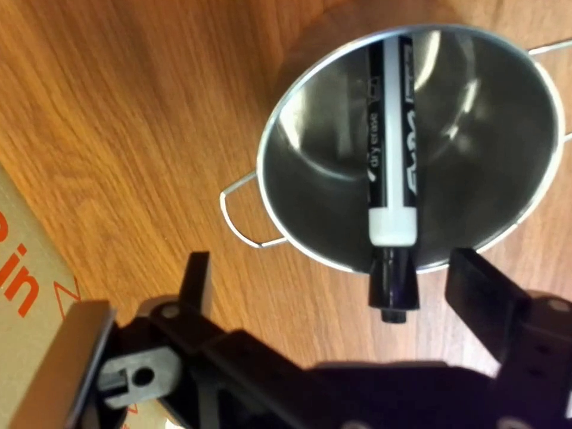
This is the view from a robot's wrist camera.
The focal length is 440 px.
Which lies at a shorter distance from the camera: the black-and-white marker at 394,223 or the surface at 227,42? the black-and-white marker at 394,223
I need to know which of the surface at 37,309 and the surface at 331,221 is farther from the camera. the surface at 37,309
Check whether the distance from the camera to the surface at 398,168 is below 3 inches. Return a boolean. false
What's the depth to the surface at 210,89? Answer in inches. 8 inches
Guess how far the surface at 482,87 is from the lens. Answer in inches. 7 inches
What is the direct line distance between the black-and-white marker at 394,223 and the surface at 548,209? Answer in inches. 5 inches
